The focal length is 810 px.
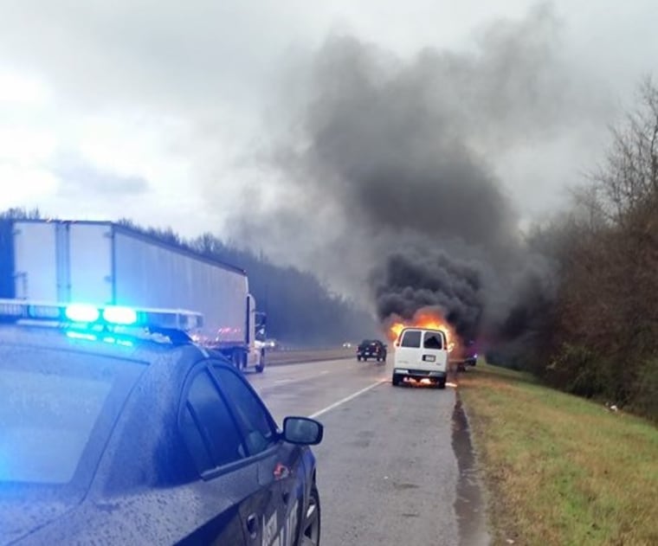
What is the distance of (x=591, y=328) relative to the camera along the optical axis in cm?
2772

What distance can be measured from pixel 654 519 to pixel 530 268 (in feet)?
120

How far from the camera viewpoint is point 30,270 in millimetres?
15945

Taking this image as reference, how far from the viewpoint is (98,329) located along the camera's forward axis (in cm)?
289

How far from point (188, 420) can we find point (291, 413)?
12.3 meters

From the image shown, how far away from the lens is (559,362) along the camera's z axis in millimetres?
34844

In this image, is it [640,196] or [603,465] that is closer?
[603,465]

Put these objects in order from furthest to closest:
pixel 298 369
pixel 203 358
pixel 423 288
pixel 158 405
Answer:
pixel 423 288 → pixel 298 369 → pixel 203 358 → pixel 158 405

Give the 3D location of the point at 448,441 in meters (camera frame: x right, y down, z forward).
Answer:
(1.81, 2.56, 12.23)

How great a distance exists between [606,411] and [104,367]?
907 inches

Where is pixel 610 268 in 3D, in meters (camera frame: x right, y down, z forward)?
(9.11, -0.14, 26.05)

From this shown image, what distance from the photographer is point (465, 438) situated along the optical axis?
12781mm

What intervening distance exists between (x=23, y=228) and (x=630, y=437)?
40.4 ft

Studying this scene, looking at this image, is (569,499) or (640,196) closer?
(569,499)

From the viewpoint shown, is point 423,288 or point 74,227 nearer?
point 74,227

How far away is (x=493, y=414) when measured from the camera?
16328mm

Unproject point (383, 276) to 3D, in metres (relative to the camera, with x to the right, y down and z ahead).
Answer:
(3.20, 0.20, 46.84)

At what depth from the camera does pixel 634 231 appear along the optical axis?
25.0 metres

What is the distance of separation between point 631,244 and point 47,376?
2477 centimetres

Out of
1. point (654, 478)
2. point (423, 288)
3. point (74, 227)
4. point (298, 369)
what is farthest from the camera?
point (423, 288)

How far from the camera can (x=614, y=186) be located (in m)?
28.5

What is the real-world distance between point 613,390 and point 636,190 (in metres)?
7.26

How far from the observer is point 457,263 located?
44.7 m
